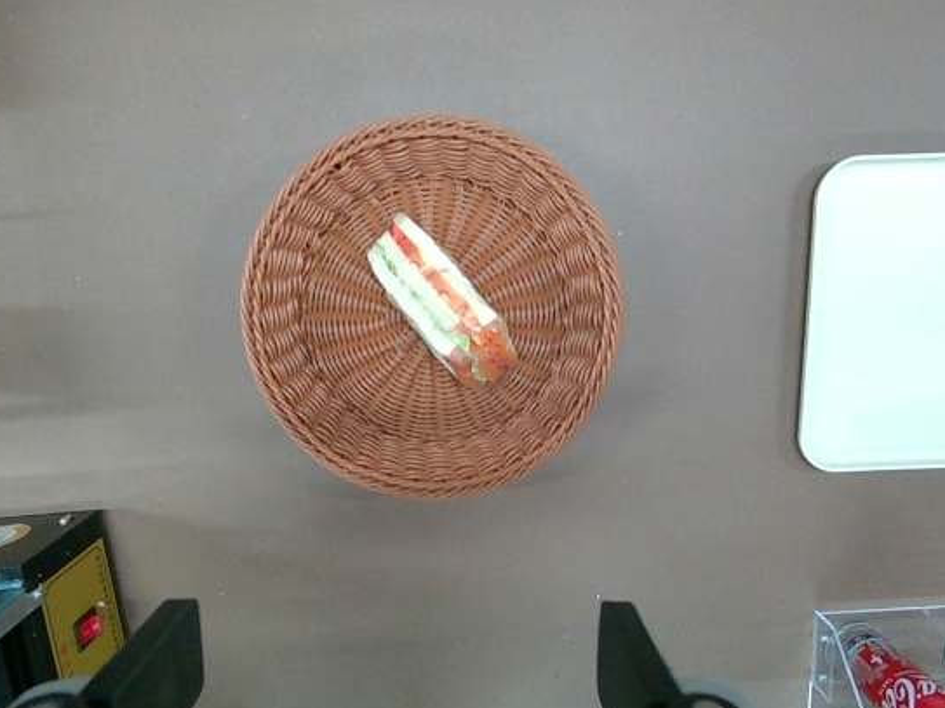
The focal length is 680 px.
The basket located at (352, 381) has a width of 29.3 cm.
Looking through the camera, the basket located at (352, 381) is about 57.7 cm away.
